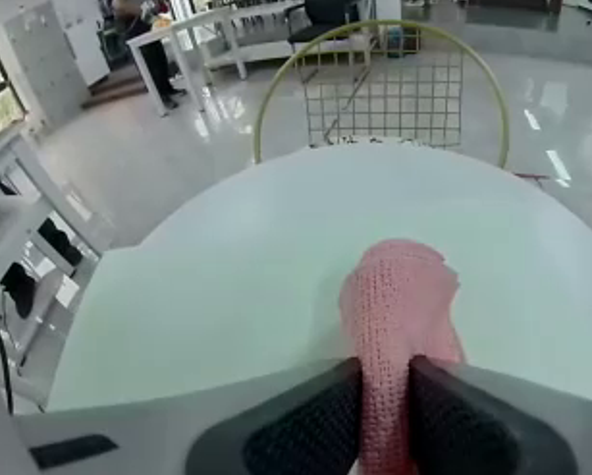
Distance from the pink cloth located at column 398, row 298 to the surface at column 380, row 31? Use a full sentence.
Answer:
The segment joining the surface at column 380, row 31 and the pink cloth located at column 398, row 298 has a length of 322.1 cm.
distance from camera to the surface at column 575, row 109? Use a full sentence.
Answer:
In this image, the depth of the surface at column 575, row 109 is roughly 130.1 cm.
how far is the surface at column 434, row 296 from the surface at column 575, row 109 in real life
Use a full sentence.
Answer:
The actual distance between the surface at column 575, row 109 and the surface at column 434, row 296 is close to 239.0 cm.
